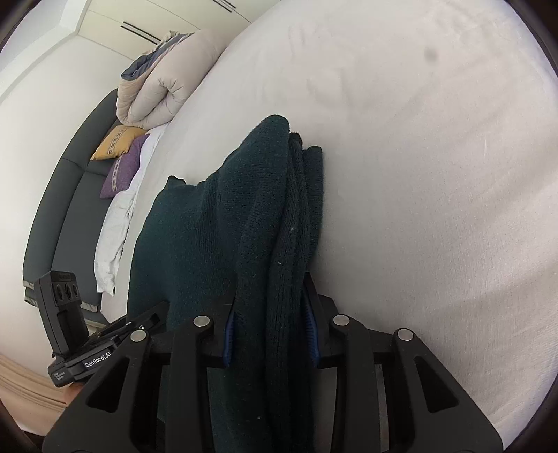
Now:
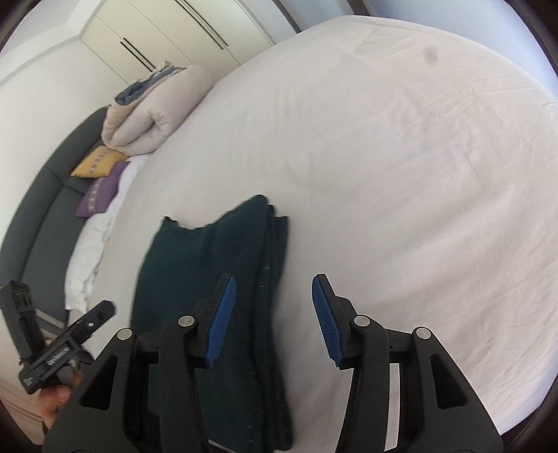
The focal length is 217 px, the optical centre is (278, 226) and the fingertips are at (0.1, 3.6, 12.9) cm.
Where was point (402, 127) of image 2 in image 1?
[456, 30]
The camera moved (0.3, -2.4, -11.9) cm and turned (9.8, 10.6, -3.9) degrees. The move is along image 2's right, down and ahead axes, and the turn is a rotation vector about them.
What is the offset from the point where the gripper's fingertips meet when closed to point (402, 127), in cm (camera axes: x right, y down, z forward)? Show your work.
In image 1: (456, 30)
Lens distortion: too large to triangulate
Depth by eye ≈ 24.2 cm
Right of the camera ≈ 17.3 cm
Down from the camera ≈ -13.7 cm
From the fingertips = (right, down, depth) - fingertips = (17.3, -13.7, 24.2) - (0.1, 3.6, 12.9) = (17.2, -17.3, 11.3) cm
Would the fingertips close on that exact spot? no
